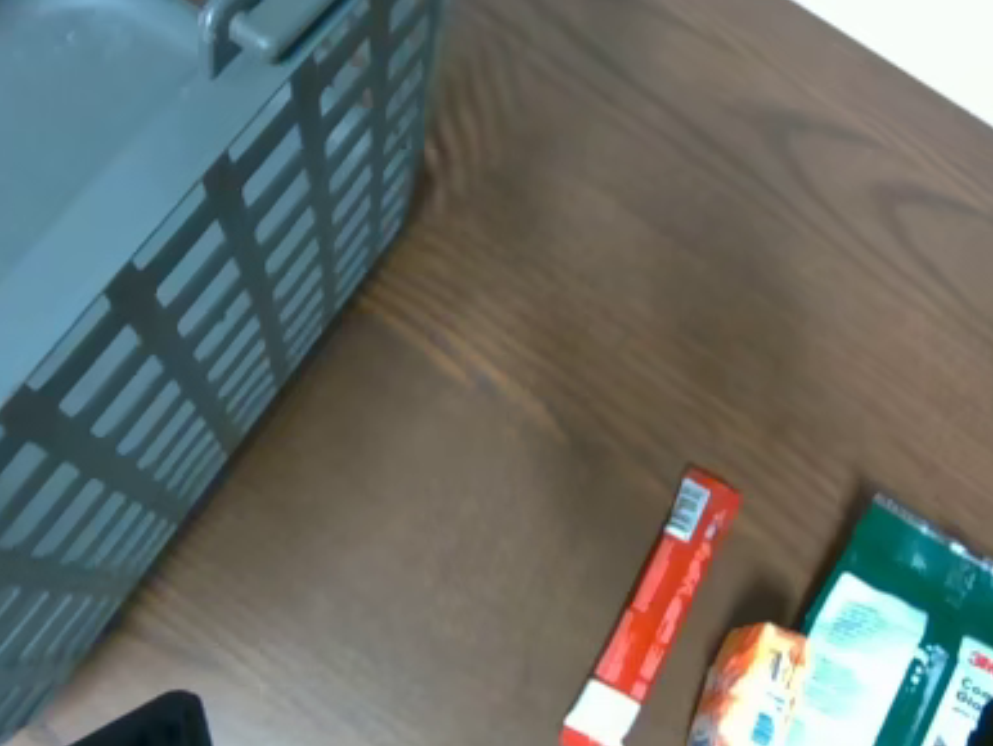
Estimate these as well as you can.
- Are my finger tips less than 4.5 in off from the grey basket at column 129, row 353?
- No.
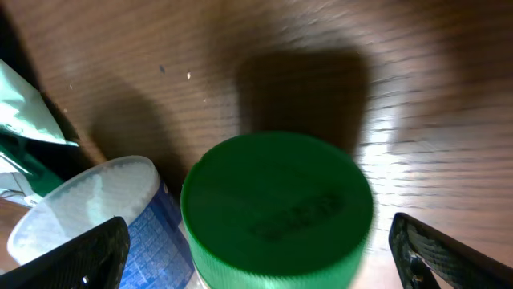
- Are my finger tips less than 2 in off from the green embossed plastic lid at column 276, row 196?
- Yes.
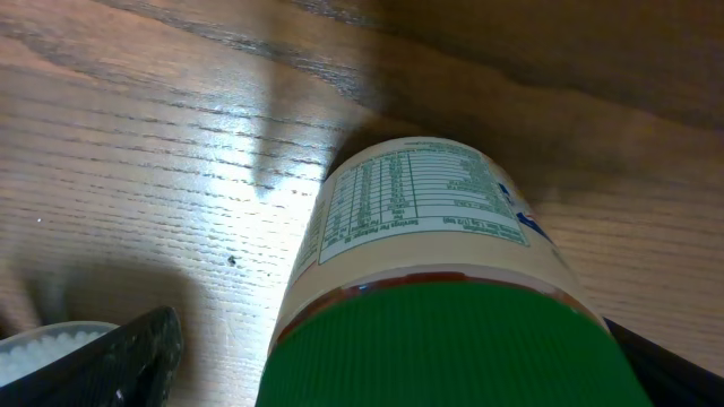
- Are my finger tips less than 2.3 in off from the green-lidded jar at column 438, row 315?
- Yes.
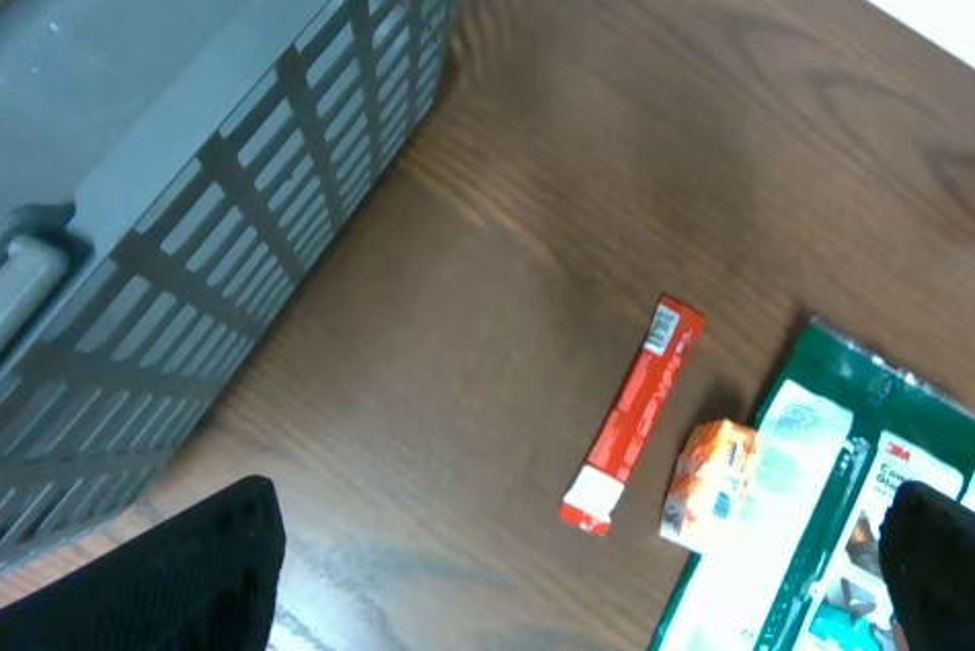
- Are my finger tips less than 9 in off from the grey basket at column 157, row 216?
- Yes.
